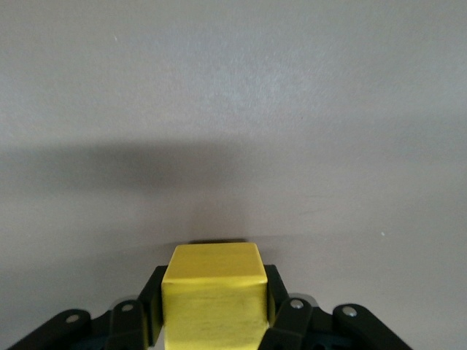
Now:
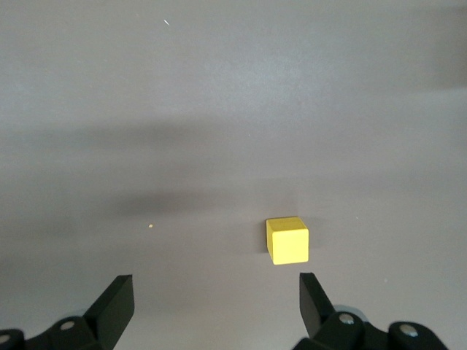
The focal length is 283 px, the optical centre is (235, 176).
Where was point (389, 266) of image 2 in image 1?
[449, 336]
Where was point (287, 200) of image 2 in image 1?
[217, 202]
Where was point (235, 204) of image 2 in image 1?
[92, 214]
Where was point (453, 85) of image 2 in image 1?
out of view
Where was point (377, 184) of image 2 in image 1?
[419, 157]
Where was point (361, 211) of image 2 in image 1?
[387, 219]
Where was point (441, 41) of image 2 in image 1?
out of view
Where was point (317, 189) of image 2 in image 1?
[285, 172]
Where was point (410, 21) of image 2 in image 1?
out of view
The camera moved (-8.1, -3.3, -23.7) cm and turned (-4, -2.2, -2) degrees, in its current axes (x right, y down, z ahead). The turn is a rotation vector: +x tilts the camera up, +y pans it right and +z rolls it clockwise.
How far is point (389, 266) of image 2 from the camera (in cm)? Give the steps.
In image 1: (449, 336)
Lens distortion: small
With the camera's turn undone = (449, 336) rotated by (4, 2.2, 2) degrees = (453, 322)
Parallax in x = 453 - 389 = 64 px
Pixels from centre = 453 - 235 = 218 px
Depth = (focal length * move right - pixels from centre * move ahead) / parallax = (283 * (-8.1) - 218 * (-23.7)) / 64 = (-2292.3 - (-5166.6)) / 64 = 2874.3 / 64 = 44.9 cm
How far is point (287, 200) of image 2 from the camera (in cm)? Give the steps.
In image 1: (217, 202)
Lens distortion: small
With the camera's turn undone = (217, 202) rotated by (4, 2.2, 2) degrees = (227, 182)
Parallax in x = 227 - 287 = -60 px
Pixels from centre = 227 - 235 = -8 px
Depth = (focal length * move right - pixels from centre * move ahead) / parallax = (283 * (-8.1) - (-8) * (-23.7)) / (-60) = (-2292.3 - 189.6) / (-60) = -2481.9 / (-60) = 41.4 cm
